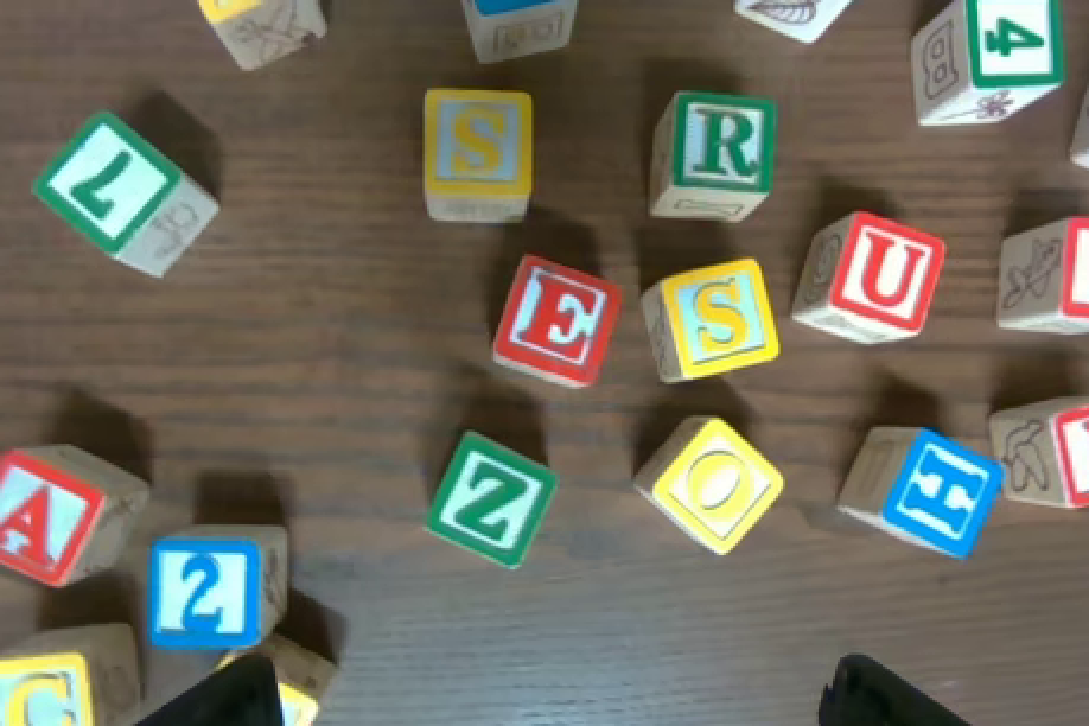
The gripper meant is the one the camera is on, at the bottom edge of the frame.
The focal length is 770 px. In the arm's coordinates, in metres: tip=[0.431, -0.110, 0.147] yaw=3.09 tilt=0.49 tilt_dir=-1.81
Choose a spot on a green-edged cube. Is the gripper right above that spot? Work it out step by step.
Green-edged cube: at (497, 489)
Where the gripper would land: (500, 555)
Offset right in the image: about -0.001 m
Offset up in the image: about 0.018 m
Image right, in the arm's axes = (cos(yaw), sin(yaw)) = (cos(3.09), sin(3.09)) = (-0.999, 0.052)
Image up, in the arm's axes = (-sin(yaw), cos(yaw)) = (-0.052, -0.999)
Move = offset right * image right + offset up * image up = -0.001 * (-0.999, 0.052) + 0.018 * (-0.052, -0.999) = (0.000, -0.018) m
Goal = tip + move = (0.431, -0.110) + (0.000, -0.018) = (0.431, -0.128) m
Distance to move = sqrt(0.000^2 + (-0.018)^2) = 0.018 m
Lined up (within 0.02 m)? 0.018 < 0.02, so yes
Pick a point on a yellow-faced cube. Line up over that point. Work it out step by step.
Yellow-faced cube: at (712, 482)
Where the gripper would land: (500, 555)
Offset right in the image: about 0.061 m
Offset up in the image: about 0.021 m
Image right, in the arm's axes = (cos(yaw), sin(yaw)) = (cos(3.09), sin(3.09)) = (-0.999, 0.052)
Image up, in the arm's axes = (-sin(yaw), cos(yaw)) = (-0.052, -0.999)
Move = offset right * image right + offset up * image up = 0.061 * (-0.999, 0.052) + 0.021 * (-0.052, -0.999) = (-0.062, -0.018) m
Goal = tip + move = (0.431, -0.110) + (-0.062, -0.018) = (0.369, -0.128) m
Distance to move = sqrt((-0.062)^2 + (-0.018)^2) = 0.065 m
Lined up before the move (within 0.02 m)? 0.065 >= 0.02, so no
